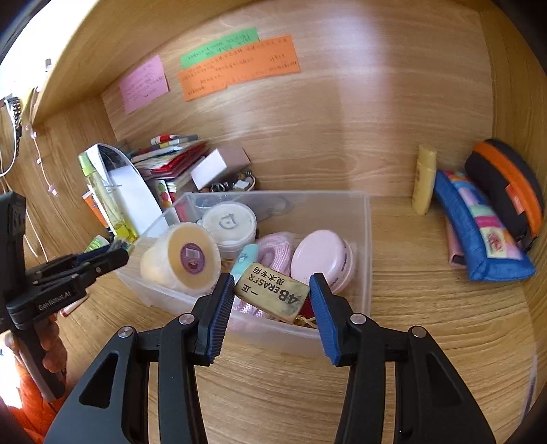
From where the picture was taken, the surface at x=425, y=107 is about 20.4 centimeters away.
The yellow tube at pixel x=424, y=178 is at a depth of 22.7 centimeters.
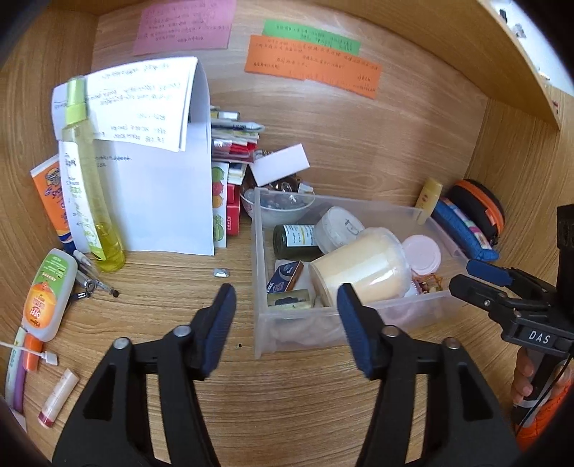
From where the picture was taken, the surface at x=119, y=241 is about 22.2 centimeters away.
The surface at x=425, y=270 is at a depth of 23.1 centimeters.
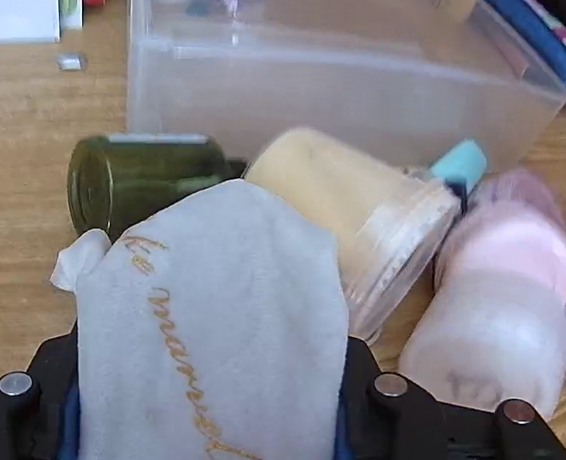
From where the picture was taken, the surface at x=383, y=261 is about 12.7 centimeters away.
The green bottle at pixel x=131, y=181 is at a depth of 13.5 centimeters.
